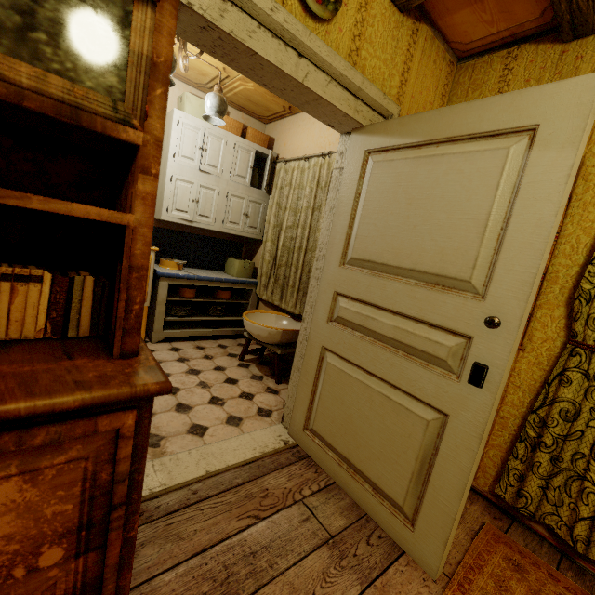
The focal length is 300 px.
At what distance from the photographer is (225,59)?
4.45 feet

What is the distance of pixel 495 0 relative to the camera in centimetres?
169

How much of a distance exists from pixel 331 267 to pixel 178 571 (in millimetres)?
1628

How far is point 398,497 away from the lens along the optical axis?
1482mm

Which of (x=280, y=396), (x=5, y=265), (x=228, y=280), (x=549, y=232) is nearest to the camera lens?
(x=5, y=265)

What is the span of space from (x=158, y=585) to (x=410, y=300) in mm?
1579

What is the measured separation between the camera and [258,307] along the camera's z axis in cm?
408

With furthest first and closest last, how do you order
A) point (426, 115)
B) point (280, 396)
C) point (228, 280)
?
point (228, 280), point (280, 396), point (426, 115)

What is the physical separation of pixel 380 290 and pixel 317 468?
4.02 feet

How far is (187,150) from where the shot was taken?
317cm

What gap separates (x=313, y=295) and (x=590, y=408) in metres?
1.59

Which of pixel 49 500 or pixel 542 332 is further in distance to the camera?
pixel 542 332

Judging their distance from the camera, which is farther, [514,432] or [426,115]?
[514,432]

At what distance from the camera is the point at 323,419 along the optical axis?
1.89m

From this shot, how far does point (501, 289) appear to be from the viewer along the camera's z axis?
1.19 metres

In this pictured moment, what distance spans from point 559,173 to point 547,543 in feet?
6.60

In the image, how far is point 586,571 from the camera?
5.15 ft

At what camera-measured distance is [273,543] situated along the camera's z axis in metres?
1.39

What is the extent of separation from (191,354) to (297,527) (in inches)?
84.9

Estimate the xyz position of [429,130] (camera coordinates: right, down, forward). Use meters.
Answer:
(0.64, -0.81, 1.44)

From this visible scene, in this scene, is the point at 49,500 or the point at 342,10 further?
the point at 342,10

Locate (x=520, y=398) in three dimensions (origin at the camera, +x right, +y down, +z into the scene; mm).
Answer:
(1366, 619, 1825)

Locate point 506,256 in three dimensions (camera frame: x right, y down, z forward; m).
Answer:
(0.83, -0.16, 1.18)
